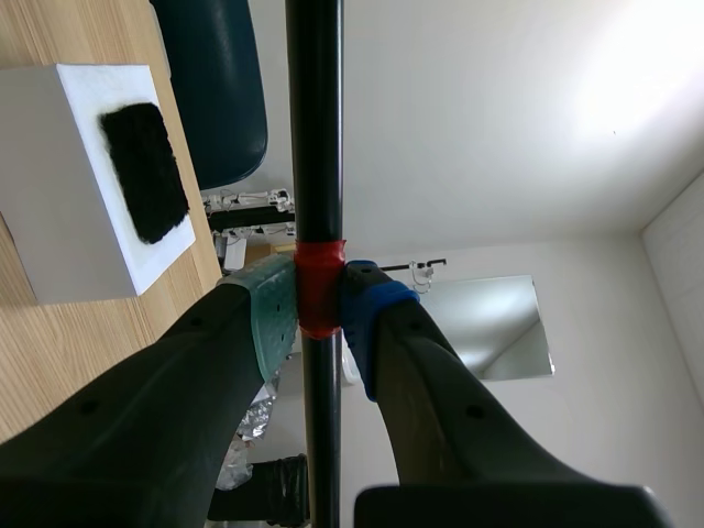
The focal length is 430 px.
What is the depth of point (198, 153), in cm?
68.0
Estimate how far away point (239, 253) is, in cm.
226.4
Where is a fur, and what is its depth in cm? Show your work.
Pixel: (143, 171)
Edge pixels: (125, 105), (168, 233)
Size in the image = sqrt((168 - 125)^2 + (233 - 105)^2) = 135 px
True size: about 9.2 cm
Depth = focal length * true size / size in the image = 430 * 9.2 / 135 = 29.3 cm
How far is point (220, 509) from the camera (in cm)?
209.4
